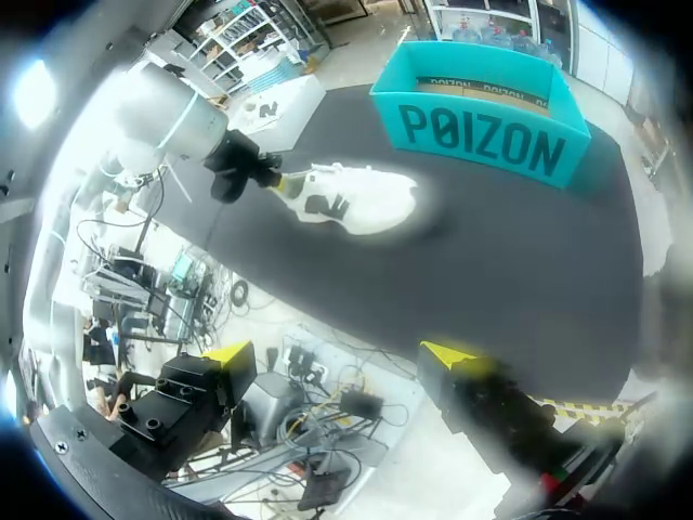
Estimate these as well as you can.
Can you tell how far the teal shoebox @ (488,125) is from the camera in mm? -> 265 mm
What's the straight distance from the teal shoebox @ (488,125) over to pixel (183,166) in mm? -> 1582 mm
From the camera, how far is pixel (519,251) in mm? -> 299 mm
